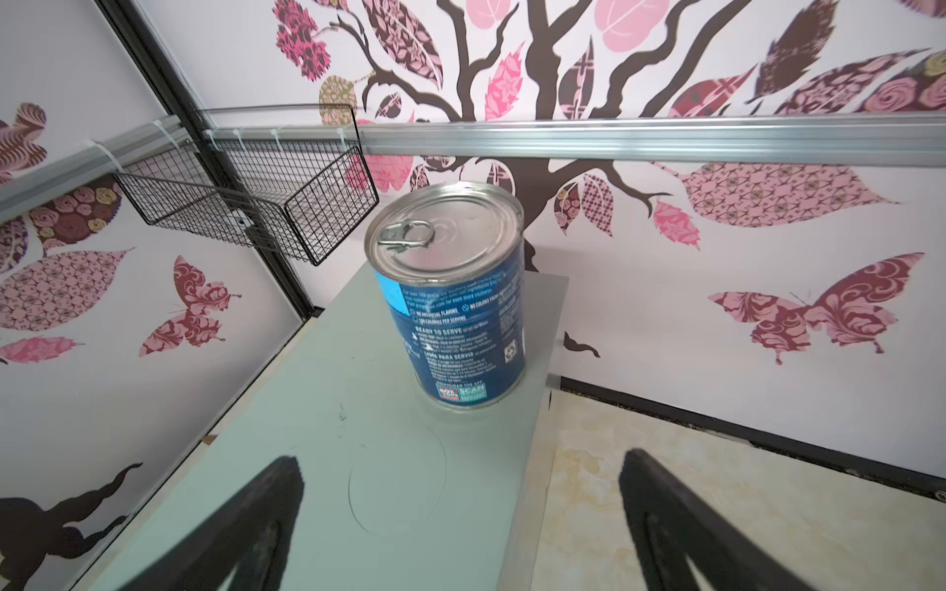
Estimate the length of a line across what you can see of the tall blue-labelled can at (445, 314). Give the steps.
Real size ≈ 13.0 cm
Endpoints: (443, 184), (447, 405)
Size in the image = √((447 - 443)² + (405 - 184)²) = 221 px
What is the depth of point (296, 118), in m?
0.519
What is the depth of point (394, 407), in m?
0.230
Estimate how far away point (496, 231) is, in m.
0.165
